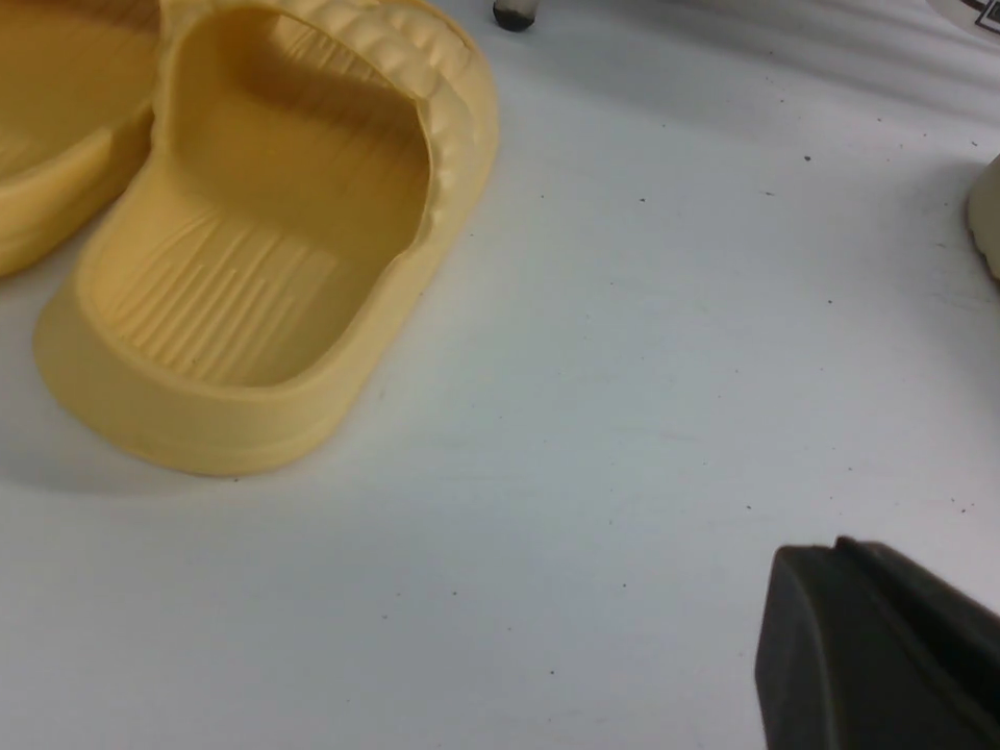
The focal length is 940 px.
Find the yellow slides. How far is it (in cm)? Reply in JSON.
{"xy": [253, 240], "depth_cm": 28.8}
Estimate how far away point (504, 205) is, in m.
0.357
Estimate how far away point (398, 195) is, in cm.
31.9
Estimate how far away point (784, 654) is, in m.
0.106
